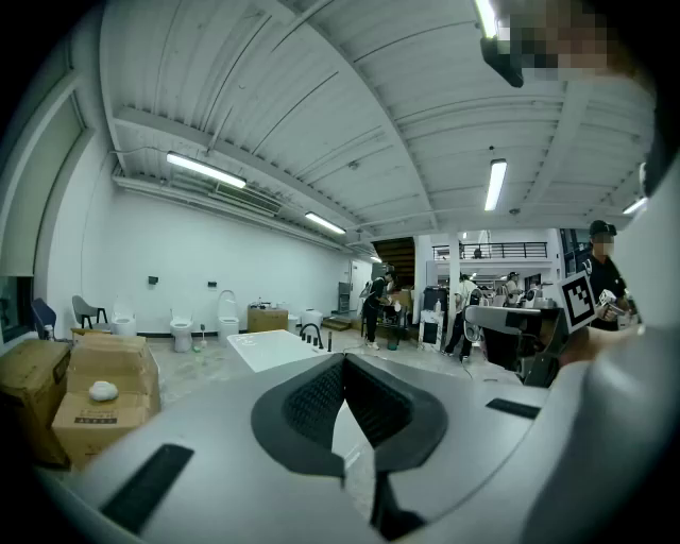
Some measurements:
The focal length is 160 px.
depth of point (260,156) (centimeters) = 185.0
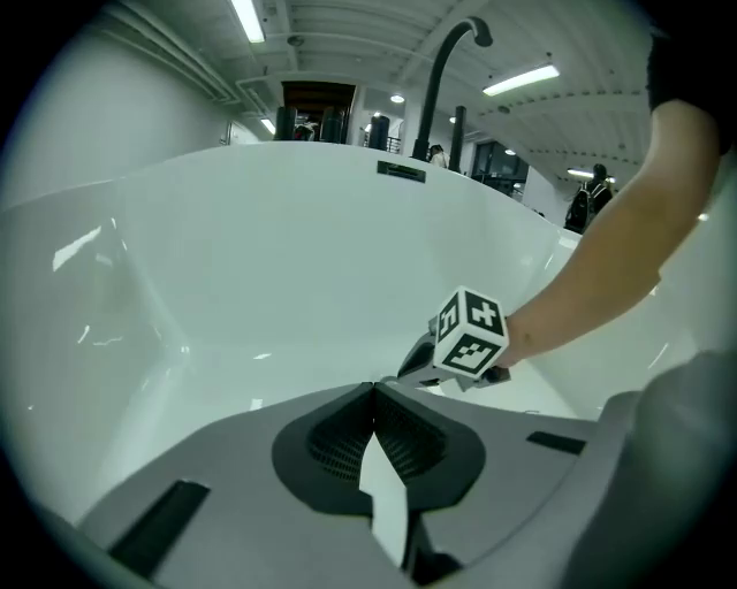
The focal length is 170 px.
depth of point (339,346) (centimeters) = 47.2
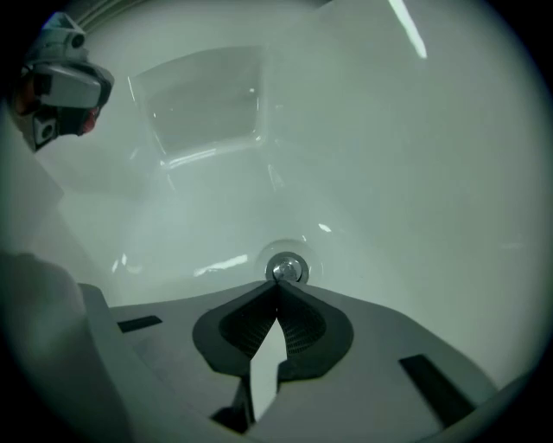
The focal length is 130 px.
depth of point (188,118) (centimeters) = 38.7
